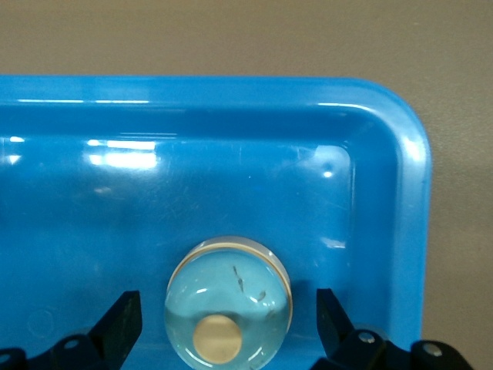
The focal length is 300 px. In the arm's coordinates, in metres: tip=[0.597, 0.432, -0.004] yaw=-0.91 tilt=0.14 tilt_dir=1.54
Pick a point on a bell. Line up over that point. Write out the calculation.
Bell: pixel (229, 305)
Going straight down, the gripper lands at: (228, 294)
Gap right in the image ≈ 0.006 m
Gap up in the image ≈ 0.011 m (as if seen from straight overhead; perspective puts the point's pixel below the landing spot)
Image right, in the arm's axes = (cos(yaw), sin(yaw)) = (cos(-0.91), sin(-0.91)) = (0.614, -0.790)
Image up, in the arm's axes = (-sin(yaw), cos(yaw)) = (0.790, 0.614)
Move = gap right × image right + gap up × image up = 0.006 × (0.614, -0.790) + 0.011 × (0.790, 0.614) = (0.012, 0.002) m
Goal = tip + move = (0.597, 0.432) + (0.012, 0.002) = (0.609, 0.434) m
Length of the move = √(0.012² + 0.002²) = 0.012 m
Lined up to begin with (within 0.02 m)? 0.012 < 0.02, so yes
